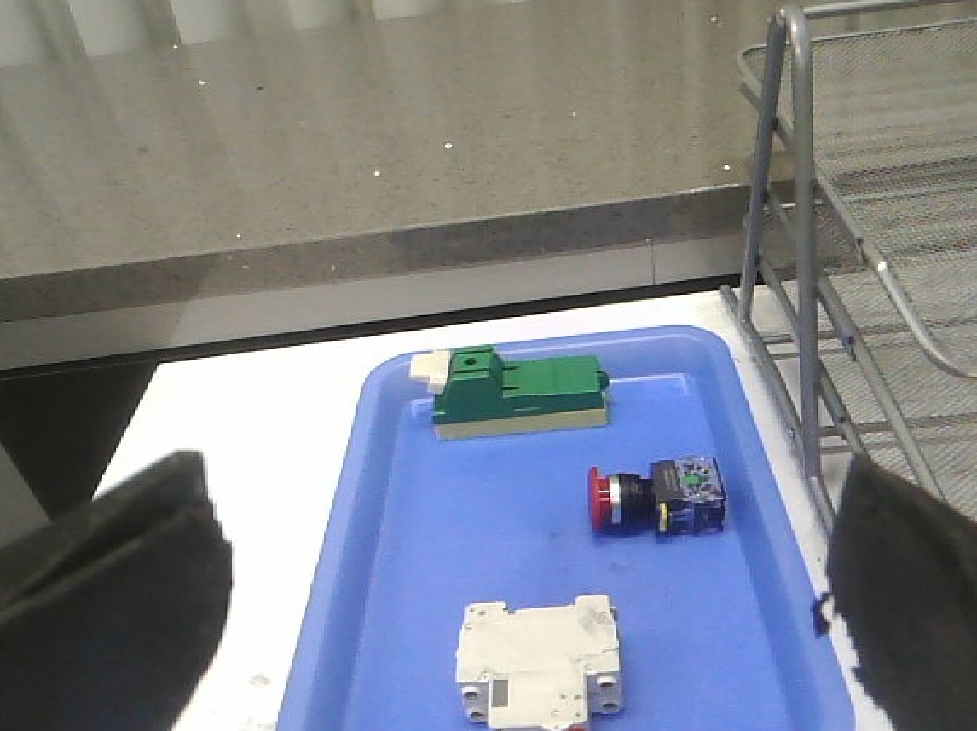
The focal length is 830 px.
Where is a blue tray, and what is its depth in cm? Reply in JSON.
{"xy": [440, 527], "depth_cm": 50.9}
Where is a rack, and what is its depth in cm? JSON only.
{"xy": [918, 256], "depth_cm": 41.7}
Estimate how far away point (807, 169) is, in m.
0.419
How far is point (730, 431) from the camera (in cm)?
51.5
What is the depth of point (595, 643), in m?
0.392
